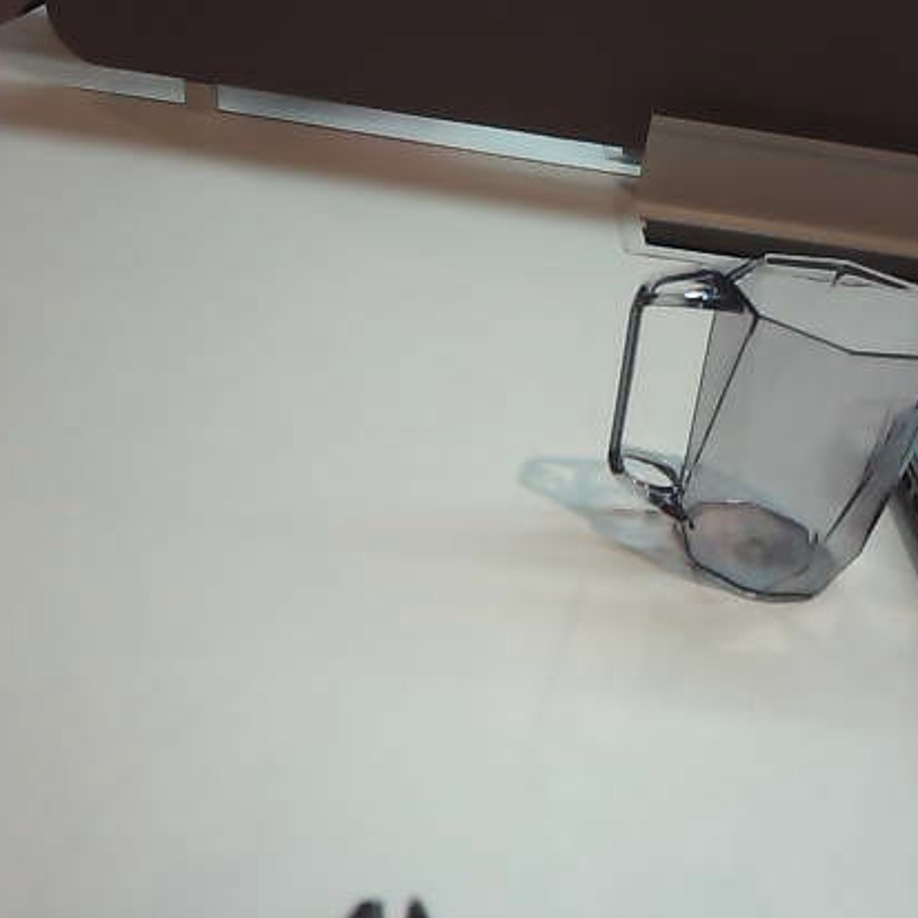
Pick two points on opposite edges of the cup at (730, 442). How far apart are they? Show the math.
Actual span ~ 12.2 cm
Endpoints: (666, 562), (829, 258)
Span in pixels = sqrt((829 - 666)**2 + (562 - 258)**2) = 345 px
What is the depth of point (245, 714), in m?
0.292
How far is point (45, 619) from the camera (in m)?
0.312
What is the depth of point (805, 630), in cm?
35.8
